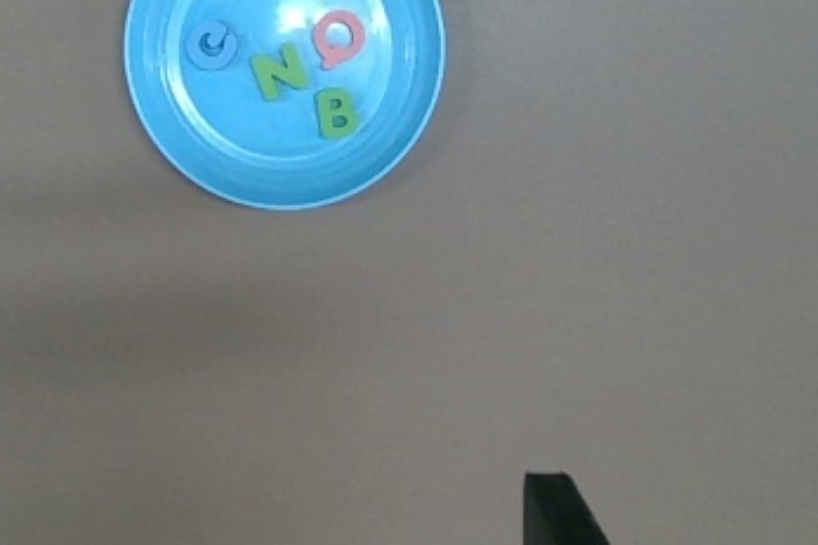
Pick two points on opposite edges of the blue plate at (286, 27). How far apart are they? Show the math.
Actual size: about 19.6 cm
Edges: (126, 48), (444, 48)
Size in pixels = 444 - 126 = 318 px
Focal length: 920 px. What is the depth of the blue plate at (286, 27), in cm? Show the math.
Distance = focal length * actual size / size in pixels = 920 * 19.6 / 318 = 56.7 cm
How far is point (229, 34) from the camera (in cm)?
57.7
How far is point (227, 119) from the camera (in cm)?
58.1
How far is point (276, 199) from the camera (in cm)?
57.2
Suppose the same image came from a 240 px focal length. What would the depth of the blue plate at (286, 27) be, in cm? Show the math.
Distance = focal length * actual size / size in pixels = 240 * 19.6 / 318 = 14.8 cm
